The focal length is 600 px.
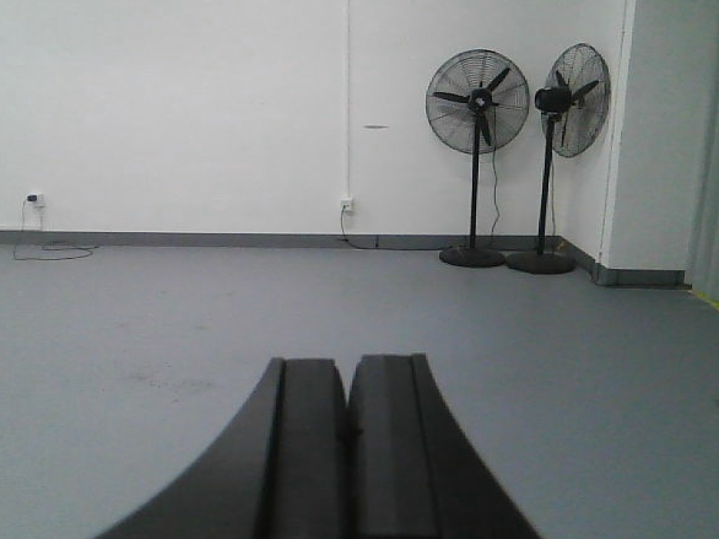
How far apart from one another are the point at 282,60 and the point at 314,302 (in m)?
1.583

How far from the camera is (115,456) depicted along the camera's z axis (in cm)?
172.2

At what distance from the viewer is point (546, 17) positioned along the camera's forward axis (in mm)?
3489

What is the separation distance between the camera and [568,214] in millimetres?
3653

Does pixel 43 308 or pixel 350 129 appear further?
pixel 350 129

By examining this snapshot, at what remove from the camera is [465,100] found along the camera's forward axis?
11.440 ft

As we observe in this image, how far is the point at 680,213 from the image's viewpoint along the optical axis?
3038mm

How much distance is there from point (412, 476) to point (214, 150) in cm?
387.6

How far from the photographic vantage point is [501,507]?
85mm

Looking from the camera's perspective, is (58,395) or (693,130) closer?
(58,395)

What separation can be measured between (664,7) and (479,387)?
199.5 centimetres

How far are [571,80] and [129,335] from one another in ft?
8.808

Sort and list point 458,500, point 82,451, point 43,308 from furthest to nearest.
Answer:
point 43,308, point 82,451, point 458,500

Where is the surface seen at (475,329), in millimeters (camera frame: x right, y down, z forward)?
(493, 254, 2617)

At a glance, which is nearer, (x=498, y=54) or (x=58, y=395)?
(x=58, y=395)

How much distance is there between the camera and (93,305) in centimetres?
289.7

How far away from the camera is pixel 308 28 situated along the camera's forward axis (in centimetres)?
354.3

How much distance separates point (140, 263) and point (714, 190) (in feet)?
9.936

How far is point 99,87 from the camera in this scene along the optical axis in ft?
12.083

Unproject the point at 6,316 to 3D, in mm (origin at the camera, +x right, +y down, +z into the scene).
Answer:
(-1607, 211, 2770)

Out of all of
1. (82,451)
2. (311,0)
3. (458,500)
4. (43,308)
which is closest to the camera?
(458,500)

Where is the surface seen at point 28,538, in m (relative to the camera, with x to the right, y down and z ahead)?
(-0.759, 0.617, 1.417)

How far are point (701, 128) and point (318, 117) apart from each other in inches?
80.29
